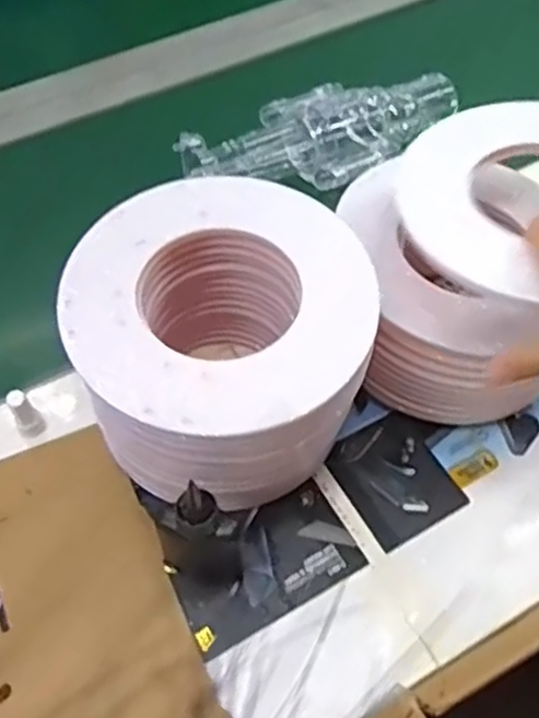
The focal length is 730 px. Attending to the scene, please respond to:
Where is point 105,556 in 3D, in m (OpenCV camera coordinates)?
(-0.119, 0.144, 0.528)

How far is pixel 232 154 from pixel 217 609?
0.41 metres

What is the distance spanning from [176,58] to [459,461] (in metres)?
0.57

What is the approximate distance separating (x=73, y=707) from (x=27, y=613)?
70 millimetres

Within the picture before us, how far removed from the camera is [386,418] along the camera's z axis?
23.43 inches

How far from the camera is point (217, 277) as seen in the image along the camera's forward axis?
0.55m

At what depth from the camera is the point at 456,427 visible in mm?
585

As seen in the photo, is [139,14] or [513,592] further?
[139,14]

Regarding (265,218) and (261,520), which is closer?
(265,218)

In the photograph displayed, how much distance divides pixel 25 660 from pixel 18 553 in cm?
7.4

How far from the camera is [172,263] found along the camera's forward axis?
1.575ft

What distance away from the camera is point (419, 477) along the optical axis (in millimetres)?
564

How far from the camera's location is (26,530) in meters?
0.54

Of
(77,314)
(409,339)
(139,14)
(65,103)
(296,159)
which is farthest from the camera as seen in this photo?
(139,14)

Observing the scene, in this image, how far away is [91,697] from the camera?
0.49 m

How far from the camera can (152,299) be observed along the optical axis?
1.614 ft

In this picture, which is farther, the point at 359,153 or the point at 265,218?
the point at 359,153

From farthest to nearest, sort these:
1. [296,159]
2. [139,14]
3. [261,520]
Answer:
[139,14]
[296,159]
[261,520]

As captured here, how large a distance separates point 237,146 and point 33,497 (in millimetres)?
374

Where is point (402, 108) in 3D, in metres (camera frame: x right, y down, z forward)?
(0.134, -0.252, 0.731)

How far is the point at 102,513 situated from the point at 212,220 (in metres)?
0.23

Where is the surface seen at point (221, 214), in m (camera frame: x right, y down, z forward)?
(-0.033, -0.098, 0.493)

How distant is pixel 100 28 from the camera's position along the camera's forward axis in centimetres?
107.6
